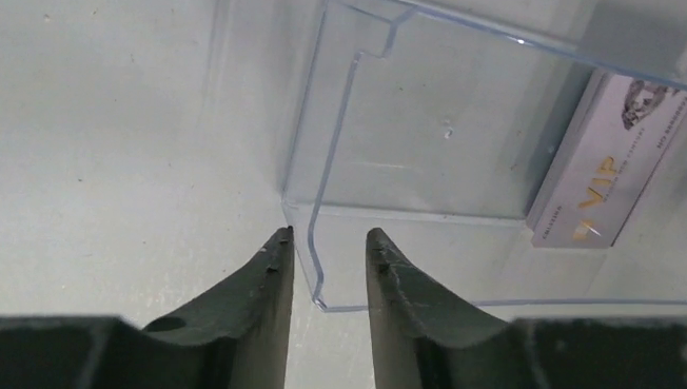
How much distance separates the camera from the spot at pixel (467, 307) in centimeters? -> 8.6 centimetres.
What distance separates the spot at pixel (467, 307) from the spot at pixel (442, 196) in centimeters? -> 13.8 centimetres.
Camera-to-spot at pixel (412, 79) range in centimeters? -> 18.6 centimetres.
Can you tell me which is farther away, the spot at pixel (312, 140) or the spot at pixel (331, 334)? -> The spot at pixel (331, 334).
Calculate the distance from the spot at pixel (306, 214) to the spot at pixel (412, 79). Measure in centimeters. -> 7.4 centimetres.
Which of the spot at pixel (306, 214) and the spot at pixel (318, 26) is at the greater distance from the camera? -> The spot at pixel (306, 214).
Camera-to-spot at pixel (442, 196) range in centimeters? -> 22.1 centimetres.
